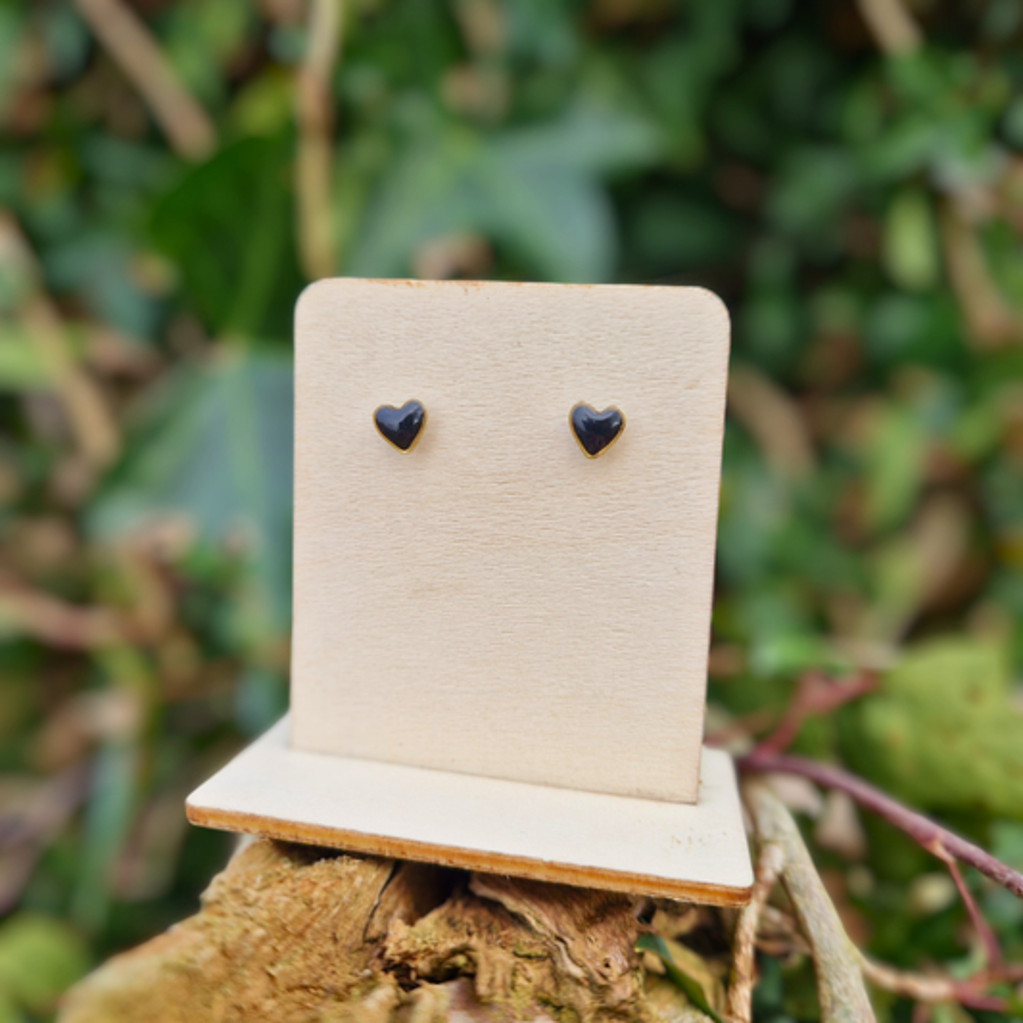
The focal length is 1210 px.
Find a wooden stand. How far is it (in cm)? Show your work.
Position in the image: (505, 592)
Opposite edges: (499, 286), (505, 868)
Size in the image = sqrt((505 - 499)^2 + (868 - 286)^2) = 582 px
True size: about 6.3 cm
Depth = focal length * true size / size in the image = 1210 * 6.3 / 582 = 13.1 cm
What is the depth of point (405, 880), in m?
0.126
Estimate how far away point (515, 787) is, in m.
0.133
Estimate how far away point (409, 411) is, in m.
0.129
